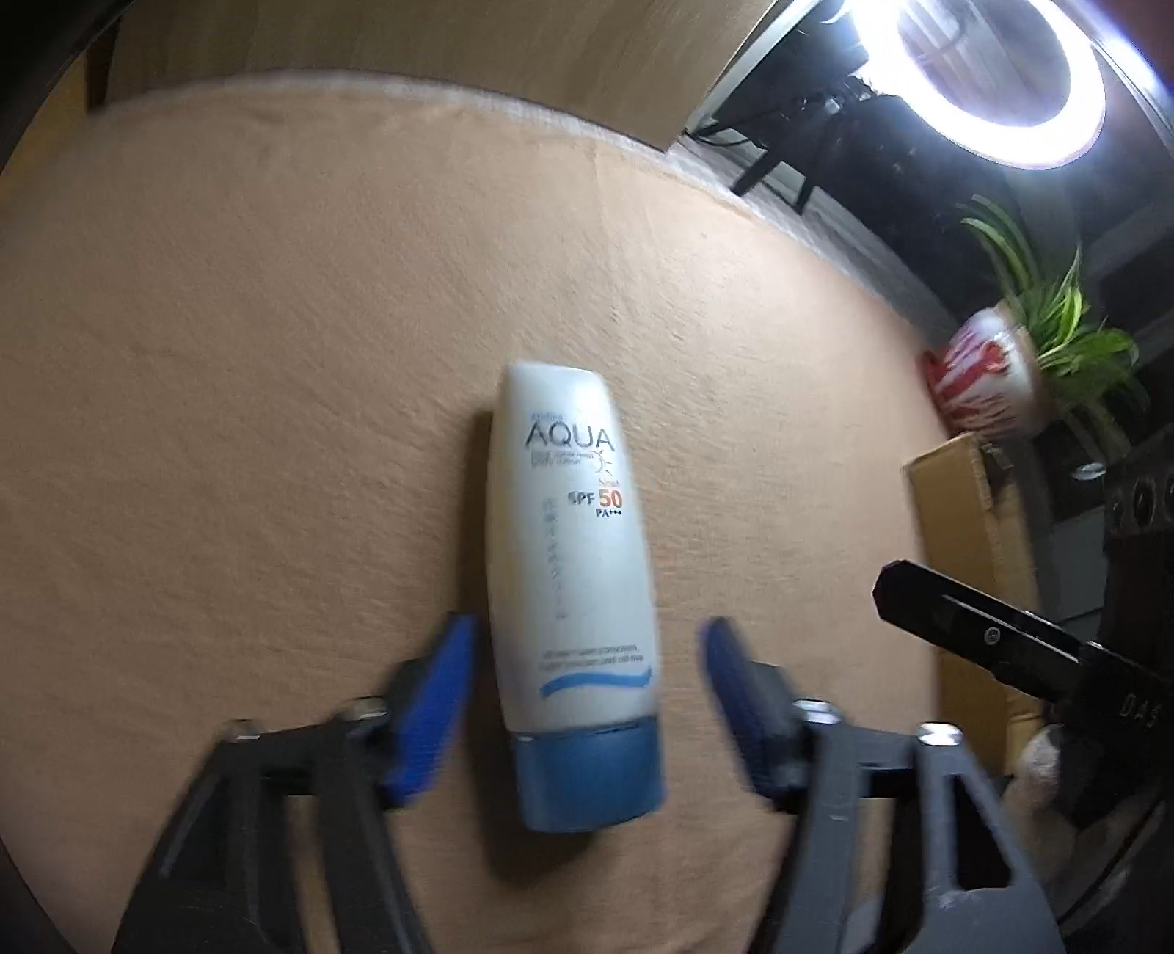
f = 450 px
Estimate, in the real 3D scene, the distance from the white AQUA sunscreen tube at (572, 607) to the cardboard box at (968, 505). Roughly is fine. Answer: about 30 centimeters
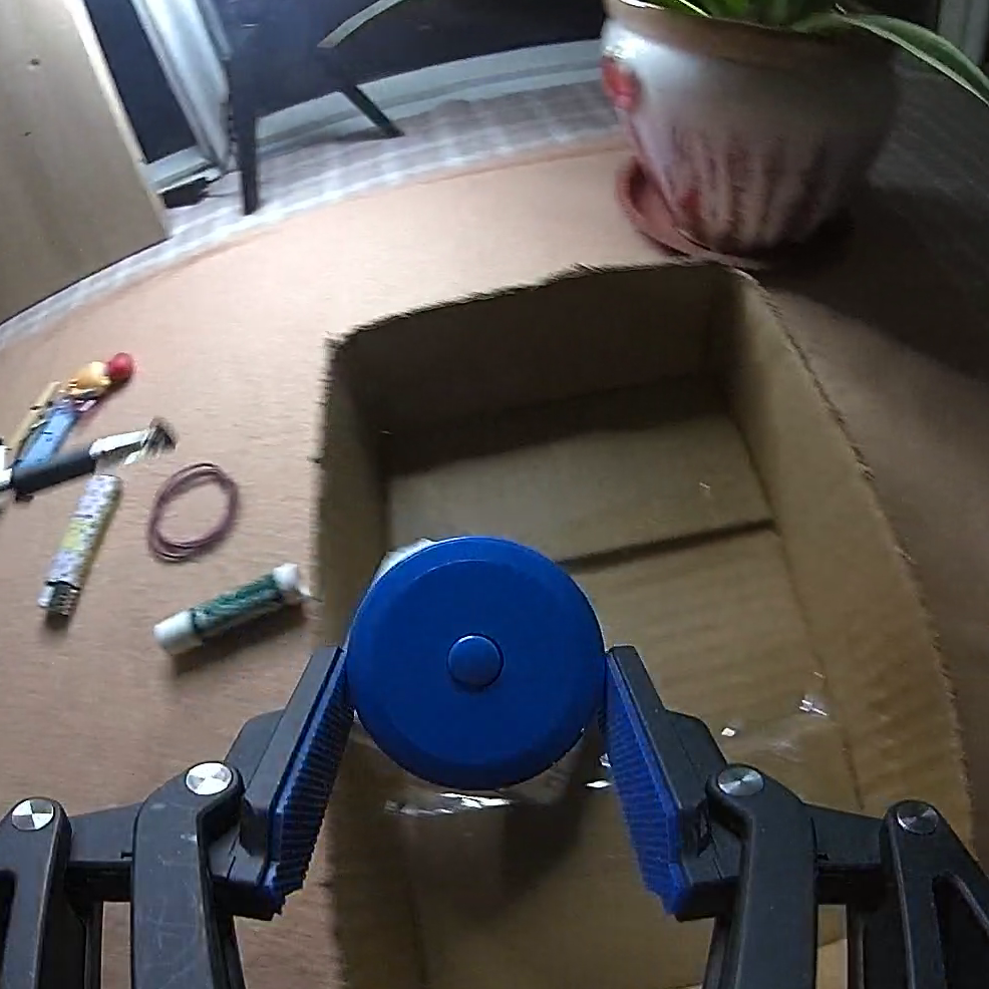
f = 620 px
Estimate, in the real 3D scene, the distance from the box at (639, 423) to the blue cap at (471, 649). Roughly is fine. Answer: about 17 centimeters
